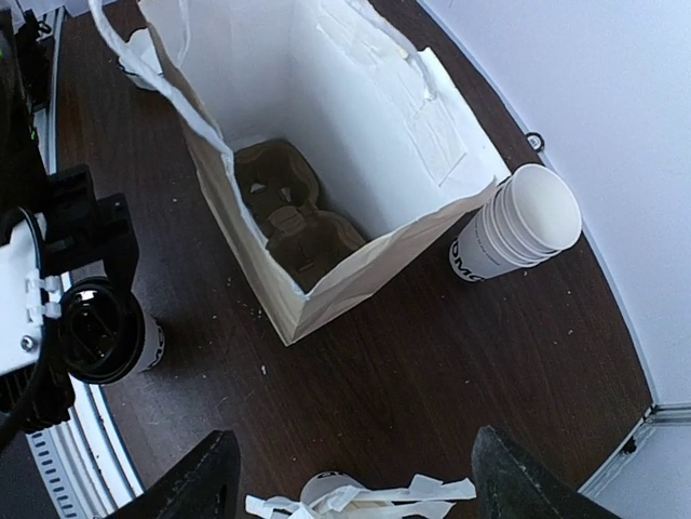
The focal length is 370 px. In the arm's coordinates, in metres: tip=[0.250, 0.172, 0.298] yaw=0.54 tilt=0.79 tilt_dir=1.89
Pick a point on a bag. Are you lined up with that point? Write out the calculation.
Bag: at (317, 75)
Spot straight below the gripper: (295, 403)
Gap right in the picture: about -0.004 m
Gap up in the picture: about 0.256 m
Picture right, in the arm's axes = (cos(yaw), sin(yaw)) = (cos(0.54), sin(0.54)) = (0.858, 0.514)
Picture up, in the arm's axes = (-sin(yaw), cos(yaw)) = (-0.514, 0.858)
Move = gap right * picture right + gap up * picture up = -0.004 * (0.858, 0.514) + 0.256 * (-0.514, 0.858) = (-0.135, 0.218) m
Target = tip + move = (0.250, 0.172) + (-0.135, 0.218) = (0.115, 0.390) m
Distance to move = sqrt((-0.135)^2 + 0.218^2) = 0.256 m
Lined up (within 0.02 m)? 0.256 >= 0.02, so no
